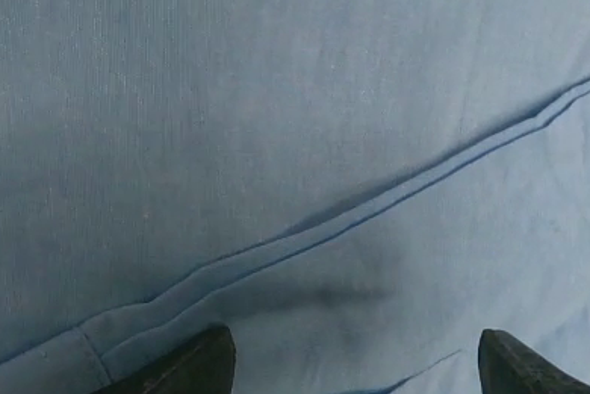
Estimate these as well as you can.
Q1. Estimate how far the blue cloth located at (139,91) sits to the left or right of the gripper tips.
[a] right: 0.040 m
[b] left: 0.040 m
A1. b

